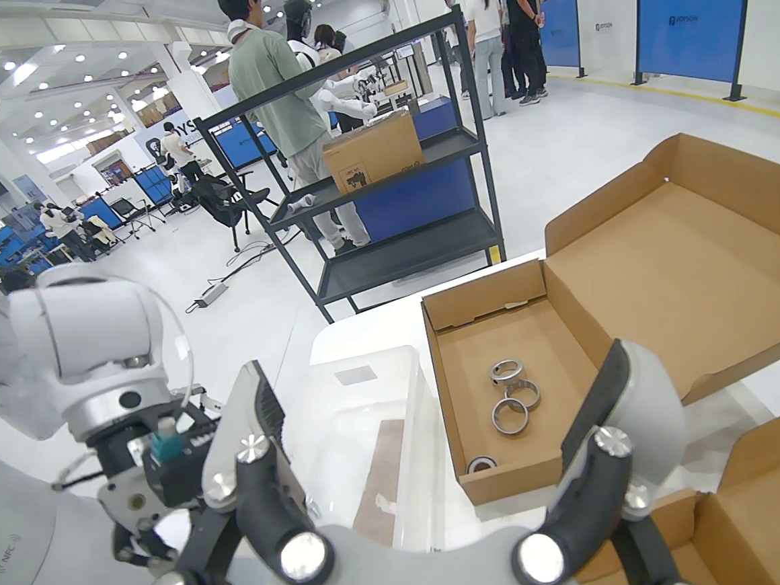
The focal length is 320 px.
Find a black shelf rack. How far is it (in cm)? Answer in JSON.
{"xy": [460, 235], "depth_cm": 143.6}
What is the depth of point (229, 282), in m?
3.015
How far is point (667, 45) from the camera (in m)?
3.013
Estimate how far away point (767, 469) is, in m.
0.236
